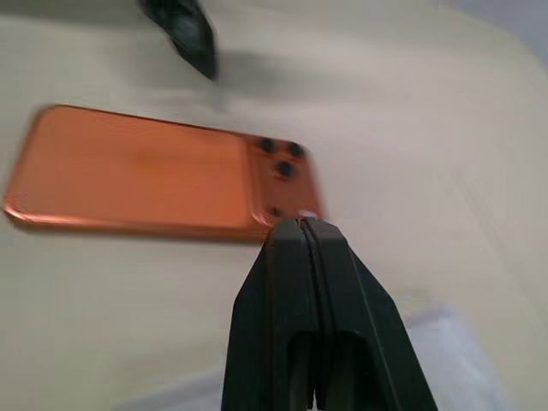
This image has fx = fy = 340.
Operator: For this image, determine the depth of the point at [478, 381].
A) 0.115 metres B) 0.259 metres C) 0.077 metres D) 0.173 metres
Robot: D
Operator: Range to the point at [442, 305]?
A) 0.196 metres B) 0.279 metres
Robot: A
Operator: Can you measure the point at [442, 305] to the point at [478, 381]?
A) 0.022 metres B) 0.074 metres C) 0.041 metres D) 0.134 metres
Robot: C
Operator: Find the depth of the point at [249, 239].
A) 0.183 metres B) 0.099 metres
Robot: A
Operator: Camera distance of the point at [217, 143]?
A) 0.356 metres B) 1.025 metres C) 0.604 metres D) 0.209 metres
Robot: D
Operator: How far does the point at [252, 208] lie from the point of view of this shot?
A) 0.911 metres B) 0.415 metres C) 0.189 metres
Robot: C
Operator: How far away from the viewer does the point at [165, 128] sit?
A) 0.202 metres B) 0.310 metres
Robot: A
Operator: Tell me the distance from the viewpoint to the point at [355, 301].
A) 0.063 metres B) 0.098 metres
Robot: A
